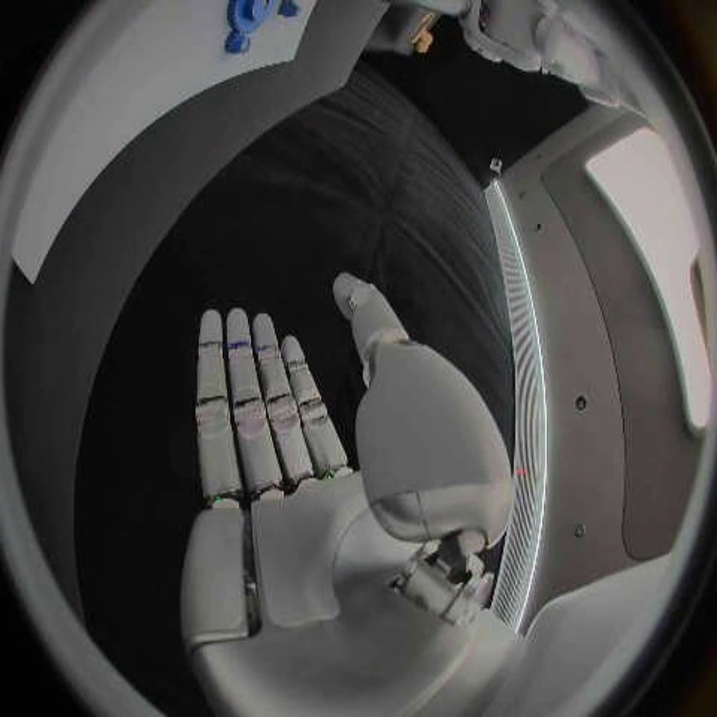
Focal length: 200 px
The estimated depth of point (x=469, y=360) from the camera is 956mm.
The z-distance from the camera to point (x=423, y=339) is 797mm.
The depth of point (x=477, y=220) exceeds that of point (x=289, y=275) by 891mm.
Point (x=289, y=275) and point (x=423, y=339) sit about 552mm from each other.
